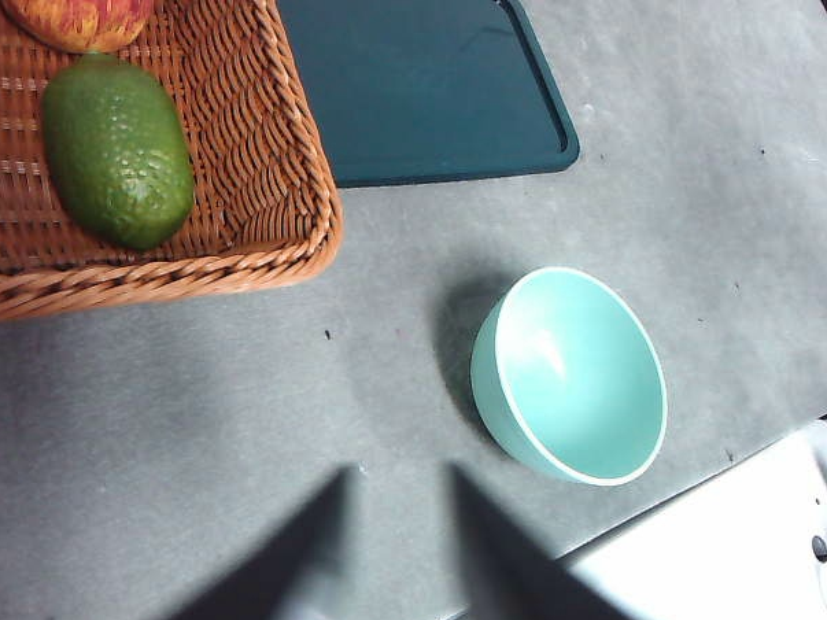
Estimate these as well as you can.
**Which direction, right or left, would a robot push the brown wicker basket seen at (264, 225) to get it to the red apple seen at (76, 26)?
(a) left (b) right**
(a) left

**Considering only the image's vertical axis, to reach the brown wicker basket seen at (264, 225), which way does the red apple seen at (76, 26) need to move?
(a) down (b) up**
(a) down

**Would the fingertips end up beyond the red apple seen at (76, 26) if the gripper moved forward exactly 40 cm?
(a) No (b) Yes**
(b) Yes

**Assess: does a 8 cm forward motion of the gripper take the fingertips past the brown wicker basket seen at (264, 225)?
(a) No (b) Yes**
(a) No

